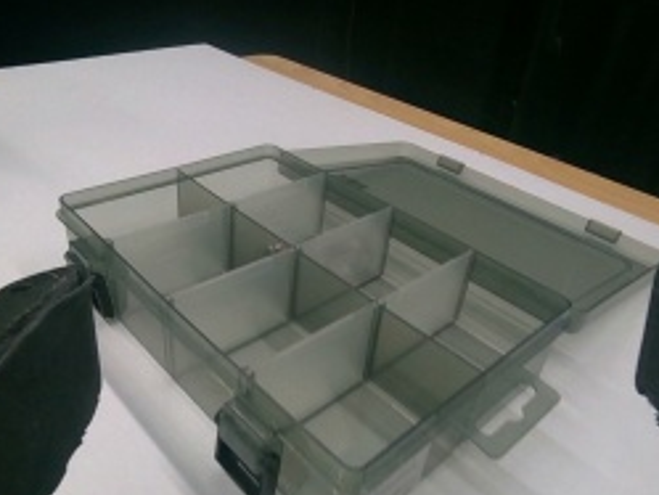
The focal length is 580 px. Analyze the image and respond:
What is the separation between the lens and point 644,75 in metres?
1.737

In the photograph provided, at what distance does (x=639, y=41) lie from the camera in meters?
1.725

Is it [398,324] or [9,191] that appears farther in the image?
[9,191]

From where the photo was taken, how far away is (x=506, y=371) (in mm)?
196

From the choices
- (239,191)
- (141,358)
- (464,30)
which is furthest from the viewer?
(464,30)

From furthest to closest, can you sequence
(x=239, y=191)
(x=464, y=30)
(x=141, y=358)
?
(x=464, y=30)
(x=239, y=191)
(x=141, y=358)

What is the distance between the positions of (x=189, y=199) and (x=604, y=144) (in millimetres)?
1870

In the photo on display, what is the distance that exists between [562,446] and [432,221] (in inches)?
6.30

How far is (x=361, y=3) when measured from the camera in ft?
5.031

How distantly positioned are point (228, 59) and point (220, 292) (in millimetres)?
481

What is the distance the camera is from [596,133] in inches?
73.92

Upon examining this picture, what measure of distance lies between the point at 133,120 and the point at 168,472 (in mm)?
340

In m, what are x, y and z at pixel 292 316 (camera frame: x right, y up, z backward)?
(-0.017, -0.031, -0.263)

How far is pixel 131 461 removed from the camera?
0.198m

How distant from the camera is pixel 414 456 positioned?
0.568 ft

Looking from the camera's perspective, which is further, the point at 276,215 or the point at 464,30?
the point at 464,30

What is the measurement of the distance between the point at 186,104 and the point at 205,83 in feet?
0.226

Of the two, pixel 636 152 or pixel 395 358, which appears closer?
pixel 395 358

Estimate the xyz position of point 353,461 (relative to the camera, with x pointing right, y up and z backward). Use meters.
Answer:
(0.008, -0.077, -0.206)

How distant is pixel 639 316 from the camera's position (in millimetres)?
309

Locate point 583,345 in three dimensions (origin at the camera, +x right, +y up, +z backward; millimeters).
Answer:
(124, -48, -283)

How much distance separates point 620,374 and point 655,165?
5.792 feet

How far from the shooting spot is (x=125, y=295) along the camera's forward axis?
23.5cm
